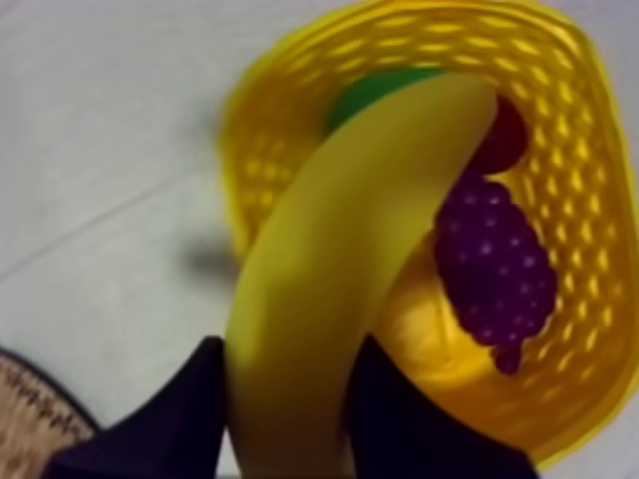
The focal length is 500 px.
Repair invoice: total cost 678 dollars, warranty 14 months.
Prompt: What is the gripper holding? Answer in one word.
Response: Banana

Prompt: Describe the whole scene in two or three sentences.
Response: A dark gripper holds a yellow banana over a yellow basket with a patterned, holed side. Inside the basket are a bunch of purple grapes, something round and dark red, and something green. The basket sits on a pale surface, and part of a round brown object with a dark rim shows at the lower left.

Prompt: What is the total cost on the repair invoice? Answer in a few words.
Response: 678 dollars

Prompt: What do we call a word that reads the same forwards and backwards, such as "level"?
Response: A word that reads the same in both directions is called a palindrome.

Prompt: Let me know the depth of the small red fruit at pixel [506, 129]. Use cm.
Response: approximately 24.8 cm

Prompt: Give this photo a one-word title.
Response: Fruit

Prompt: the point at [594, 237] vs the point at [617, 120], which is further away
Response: the point at [594, 237]

